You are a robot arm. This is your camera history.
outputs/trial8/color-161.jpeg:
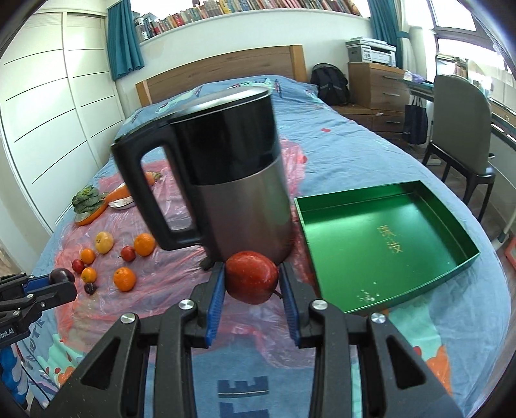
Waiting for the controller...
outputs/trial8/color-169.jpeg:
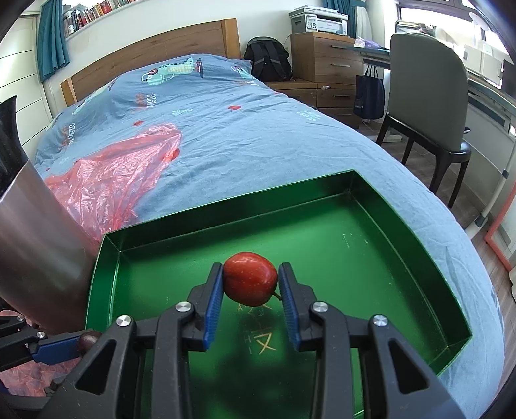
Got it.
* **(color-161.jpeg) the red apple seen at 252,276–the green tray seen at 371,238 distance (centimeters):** 26.2
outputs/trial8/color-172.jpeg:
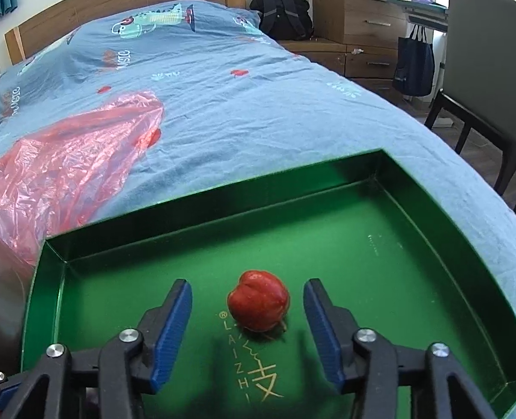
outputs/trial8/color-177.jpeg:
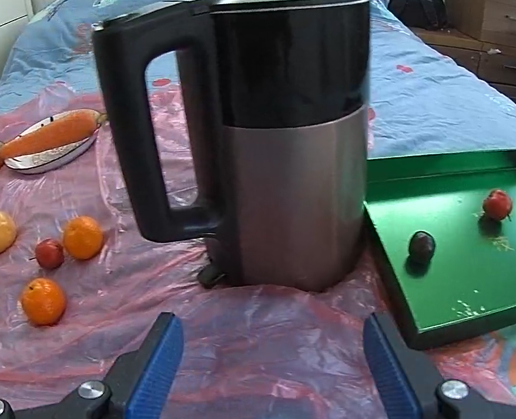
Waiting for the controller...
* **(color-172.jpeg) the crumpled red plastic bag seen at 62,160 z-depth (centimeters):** 29.0
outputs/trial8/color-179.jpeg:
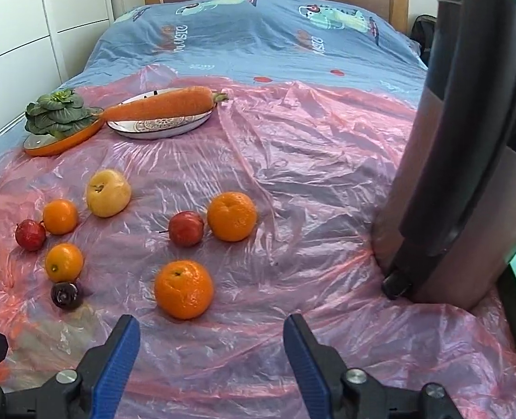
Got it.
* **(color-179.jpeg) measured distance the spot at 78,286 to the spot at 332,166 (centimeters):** 29.1
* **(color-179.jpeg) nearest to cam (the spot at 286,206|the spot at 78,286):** spot at 78,286
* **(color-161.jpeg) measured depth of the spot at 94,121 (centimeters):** 111.6
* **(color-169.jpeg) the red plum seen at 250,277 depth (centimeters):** 10.5
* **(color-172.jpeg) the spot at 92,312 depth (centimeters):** 15.1
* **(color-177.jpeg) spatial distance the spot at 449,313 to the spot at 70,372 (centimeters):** 31.7
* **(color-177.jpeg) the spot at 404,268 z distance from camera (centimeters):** 30.8
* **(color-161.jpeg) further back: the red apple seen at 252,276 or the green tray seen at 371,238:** green tray
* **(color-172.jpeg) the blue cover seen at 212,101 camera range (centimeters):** 39.2
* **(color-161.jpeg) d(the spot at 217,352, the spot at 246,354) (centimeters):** 3.6
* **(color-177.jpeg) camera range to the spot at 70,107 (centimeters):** 64.6
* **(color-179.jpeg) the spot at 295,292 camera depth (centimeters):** 21.6
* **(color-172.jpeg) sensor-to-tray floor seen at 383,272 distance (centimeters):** 16.1
